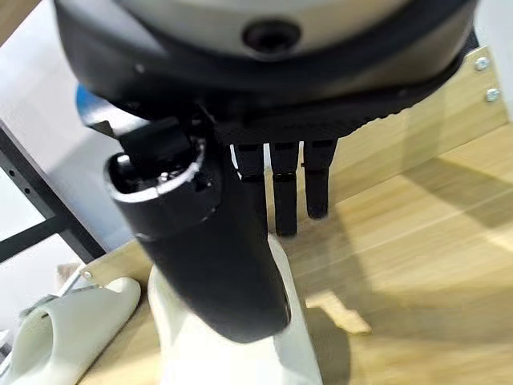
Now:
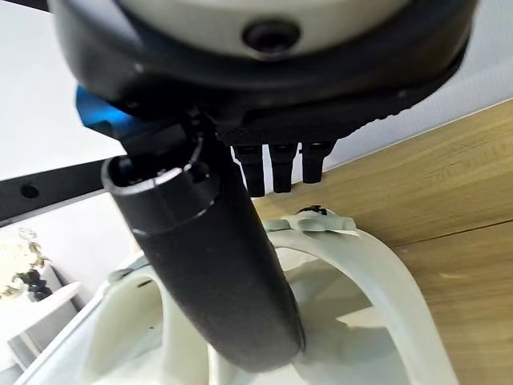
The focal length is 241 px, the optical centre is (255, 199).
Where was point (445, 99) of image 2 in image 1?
hidden
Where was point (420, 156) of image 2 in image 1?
hidden
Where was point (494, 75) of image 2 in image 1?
hidden
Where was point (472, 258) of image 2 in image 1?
hidden
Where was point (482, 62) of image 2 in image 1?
hidden
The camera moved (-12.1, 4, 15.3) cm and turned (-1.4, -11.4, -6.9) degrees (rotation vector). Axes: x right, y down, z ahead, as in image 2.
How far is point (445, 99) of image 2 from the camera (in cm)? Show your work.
Same point in image 1: hidden, so can't triangulate
Estimated depth ≈ 14.1 cm
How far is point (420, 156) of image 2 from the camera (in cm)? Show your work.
Same point in image 1: hidden, so can't triangulate
Estimated depth ≈ 12.4 cm
